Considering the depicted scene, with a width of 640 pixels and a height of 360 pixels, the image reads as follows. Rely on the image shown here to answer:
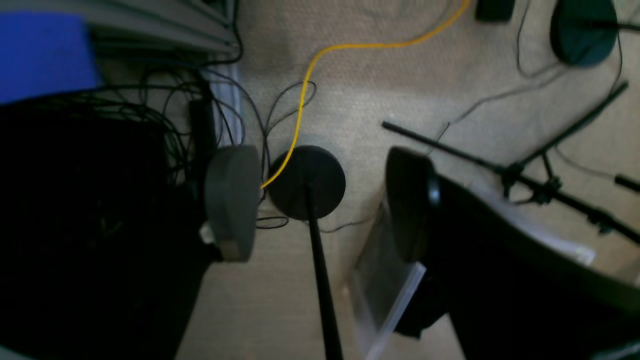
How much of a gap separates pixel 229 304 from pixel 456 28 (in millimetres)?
1026

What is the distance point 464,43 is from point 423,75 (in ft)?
0.405

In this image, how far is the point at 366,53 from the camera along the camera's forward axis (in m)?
0.661

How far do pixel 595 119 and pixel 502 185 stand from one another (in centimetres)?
32.9

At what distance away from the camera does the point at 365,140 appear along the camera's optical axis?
2.439 ft

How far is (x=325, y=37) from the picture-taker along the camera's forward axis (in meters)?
0.637

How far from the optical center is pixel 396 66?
2.231ft

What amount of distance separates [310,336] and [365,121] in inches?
30.81

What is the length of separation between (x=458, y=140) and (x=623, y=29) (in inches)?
18.95

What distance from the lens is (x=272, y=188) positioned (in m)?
0.744

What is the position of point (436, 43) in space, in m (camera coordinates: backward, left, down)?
(-0.670, -0.284, -0.337)

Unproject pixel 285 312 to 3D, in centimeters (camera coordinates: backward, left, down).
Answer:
(-93.6, 12.0, 45.1)

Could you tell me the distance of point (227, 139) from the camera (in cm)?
69.1

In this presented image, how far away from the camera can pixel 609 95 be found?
77.7cm

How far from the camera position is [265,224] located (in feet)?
2.633

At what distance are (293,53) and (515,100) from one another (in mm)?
615

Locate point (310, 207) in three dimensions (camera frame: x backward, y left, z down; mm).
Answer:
(-689, 26, 69)

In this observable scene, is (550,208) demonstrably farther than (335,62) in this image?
Yes

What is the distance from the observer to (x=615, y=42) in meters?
0.697
